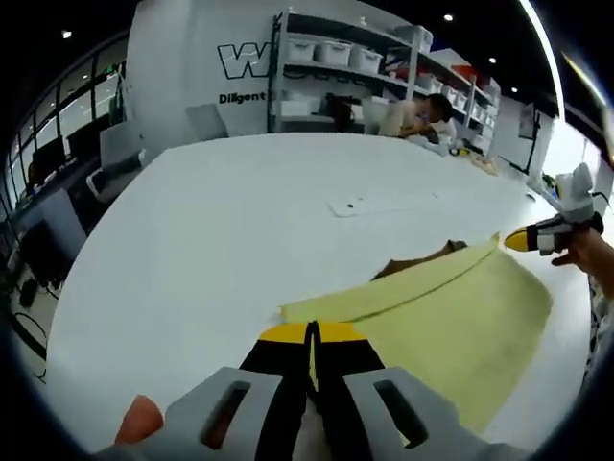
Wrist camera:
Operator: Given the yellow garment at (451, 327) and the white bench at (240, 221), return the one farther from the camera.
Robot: white bench
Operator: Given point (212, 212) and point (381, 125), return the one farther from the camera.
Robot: point (381, 125)
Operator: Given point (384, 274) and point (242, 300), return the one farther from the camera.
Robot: point (384, 274)
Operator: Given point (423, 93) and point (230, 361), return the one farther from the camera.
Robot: point (423, 93)
